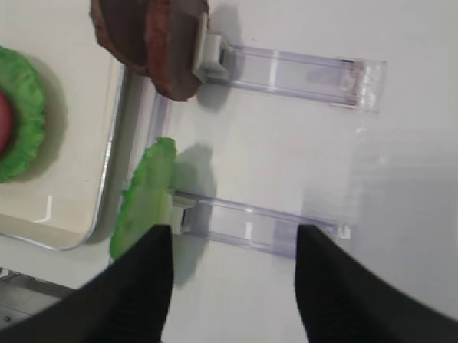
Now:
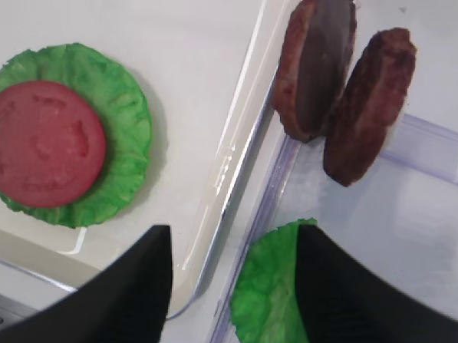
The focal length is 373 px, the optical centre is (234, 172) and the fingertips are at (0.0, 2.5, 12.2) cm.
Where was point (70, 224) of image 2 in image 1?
out of view
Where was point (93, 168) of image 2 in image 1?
[1, 132]
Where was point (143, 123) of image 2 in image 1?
[37, 91]
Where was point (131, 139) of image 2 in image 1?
[29, 105]
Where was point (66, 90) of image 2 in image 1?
out of view
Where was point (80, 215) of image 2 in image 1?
[1, 173]
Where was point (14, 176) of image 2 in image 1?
out of view
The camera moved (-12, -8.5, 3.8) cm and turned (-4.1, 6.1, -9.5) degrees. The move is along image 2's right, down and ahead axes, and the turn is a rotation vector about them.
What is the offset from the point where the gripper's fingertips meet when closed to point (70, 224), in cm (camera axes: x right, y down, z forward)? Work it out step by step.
In image 1: out of view, so can't triangulate
Depth by eye: about 25.2 cm
Right of the camera: about -10.9 cm
Down from the camera: about 3.5 cm
From the fingertips = (right, down, depth) - fingertips = (-10.9, 3.5, 25.2) - (0.0, 2.5, 12.2) = (-10.9, 1.0, 13.0) cm
Between the fingers? no
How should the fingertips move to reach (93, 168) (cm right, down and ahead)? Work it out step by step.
In image 1: (1, 132)
Lens distortion: small
Without the rotation = (1, 132) rotated by (4.1, -6.1, 9.5) degrees = (-49, 56)
Disparity in x = -49 - 93 = -142 px
Pixels from centre = -49 - 234 = -283 px
Depth = (focal length * move right - pixels from centre * move ahead) / disparity = (373 * (-12) - (-283) * 3.8) / (-142) = (-4476 - (-1075.4)) / (-142) = -3400.6 / (-142) = 23.9 cm
Right of the camera = (x - centre x) * depth / focal length = (93 - 234) * 23.9 / 373 = -9.0 cm
Down from the camera = (y - centre y) * depth / focal length = (168 - 172) * 23.9 / 373 = -0.3 cm
From the fingertips = (right, down, depth) - fingertips = (-9.0, -0.3, 23.9) - (0.0, 2.5, 12.2) = (-9.0, -2.8, 11.7) cm
Between the fingers? no
